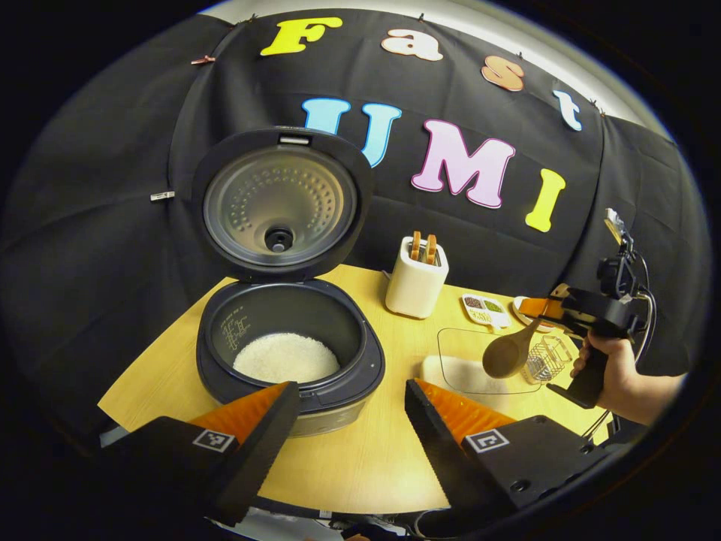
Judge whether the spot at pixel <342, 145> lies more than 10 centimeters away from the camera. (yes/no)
yes
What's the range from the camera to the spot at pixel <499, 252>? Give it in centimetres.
83.3
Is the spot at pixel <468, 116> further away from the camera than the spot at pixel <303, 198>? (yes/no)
yes
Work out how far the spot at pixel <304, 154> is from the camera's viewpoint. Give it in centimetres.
23.4
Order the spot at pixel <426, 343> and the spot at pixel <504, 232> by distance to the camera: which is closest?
spot at pixel <426, 343>
